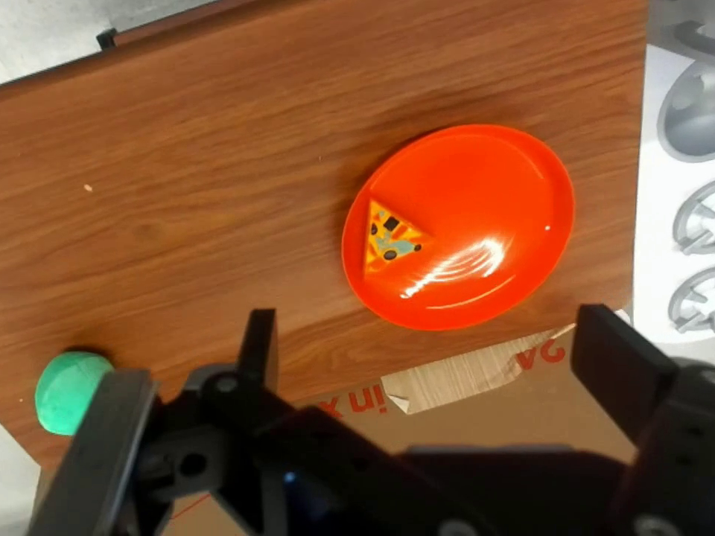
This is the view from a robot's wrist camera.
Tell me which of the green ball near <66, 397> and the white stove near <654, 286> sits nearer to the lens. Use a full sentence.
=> When the green ball near <66, 397> and the white stove near <654, 286> are compared by distance to the camera, the closer is the green ball.
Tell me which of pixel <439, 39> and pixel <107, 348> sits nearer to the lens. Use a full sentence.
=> When pixel <439, 39> and pixel <107, 348> are compared by distance to the camera, the closer is pixel <439, 39>.
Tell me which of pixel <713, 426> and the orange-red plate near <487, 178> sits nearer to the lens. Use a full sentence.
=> When pixel <713, 426> and the orange-red plate near <487, 178> are compared by distance to the camera, the closer is pixel <713, 426>.
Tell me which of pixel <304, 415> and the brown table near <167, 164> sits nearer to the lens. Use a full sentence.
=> When pixel <304, 415> and the brown table near <167, 164> are compared by distance to the camera, the closer is pixel <304, 415>.
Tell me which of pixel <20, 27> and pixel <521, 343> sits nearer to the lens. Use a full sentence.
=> When pixel <20, 27> and pixel <521, 343> are compared by distance to the camera, the closer is pixel <521, 343>.
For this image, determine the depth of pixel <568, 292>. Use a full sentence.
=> The estimated depth of pixel <568, 292> from the camera is 53.3 cm.
